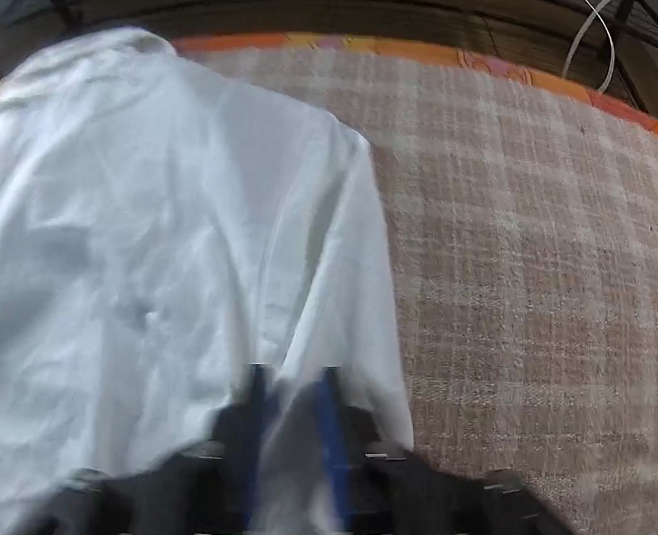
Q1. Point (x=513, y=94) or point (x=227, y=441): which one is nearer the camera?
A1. Point (x=227, y=441), it seems.

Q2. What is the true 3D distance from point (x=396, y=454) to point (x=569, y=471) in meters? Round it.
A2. Close to 0.11m.

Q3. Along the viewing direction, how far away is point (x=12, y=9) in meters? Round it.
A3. It's about 0.54m away.

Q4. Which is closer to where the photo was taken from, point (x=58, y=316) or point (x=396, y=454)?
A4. Closer: point (x=396, y=454)

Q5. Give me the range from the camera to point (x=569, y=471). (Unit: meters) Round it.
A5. 0.13m from the camera.

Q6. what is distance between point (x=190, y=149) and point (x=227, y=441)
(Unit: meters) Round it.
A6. About 0.15m apart.

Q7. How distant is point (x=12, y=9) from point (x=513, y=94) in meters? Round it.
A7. Best guess: 1.05m.

